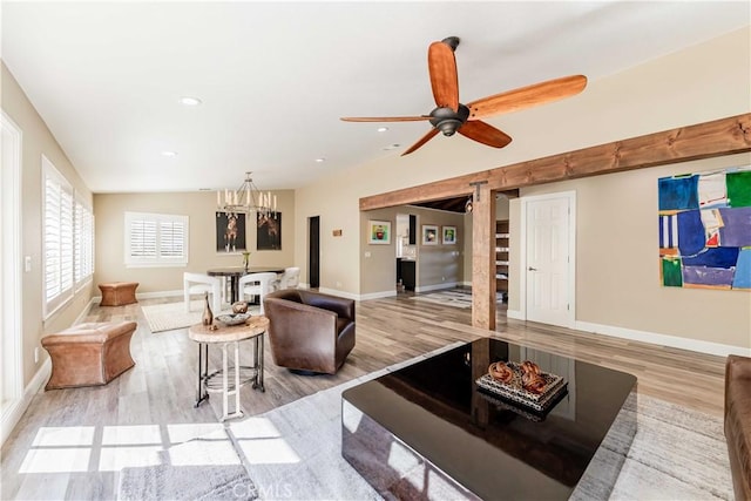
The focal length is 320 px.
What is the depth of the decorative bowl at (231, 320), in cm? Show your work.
Opposite edges: (215, 318), (250, 317)
True span ≈ 27.8 cm
Span in the image = √((250 − 215)² + (318 − 317)²) = 35 px
Distance from the camera = focal length × true span / span in the image = 320 × 27.8 / 35 = 254.2 cm
